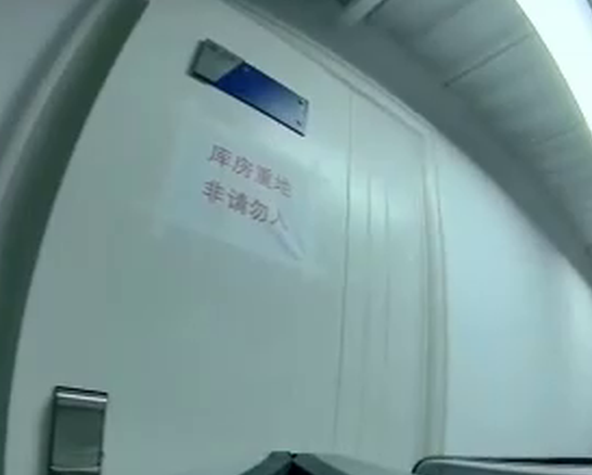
The point at column 148, row 283 nearer to the lens than the point at column 300, row 367? Write 1 for yes and 0 for no.
=> 1
Locate the lock plate and estimate the distance from the camera (mm). Don't guess: give missing if it isn't shown.
=> column 74, row 437, 305 millimeters
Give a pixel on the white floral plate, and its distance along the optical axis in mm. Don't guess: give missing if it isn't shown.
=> missing
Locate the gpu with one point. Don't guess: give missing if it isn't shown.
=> missing
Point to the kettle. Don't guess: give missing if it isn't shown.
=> missing
How much is the distance from the point at column 551, row 406 to the point at column 241, row 300 (mm)? Reply in plain English.
=> Best guess: 1745 millimeters.
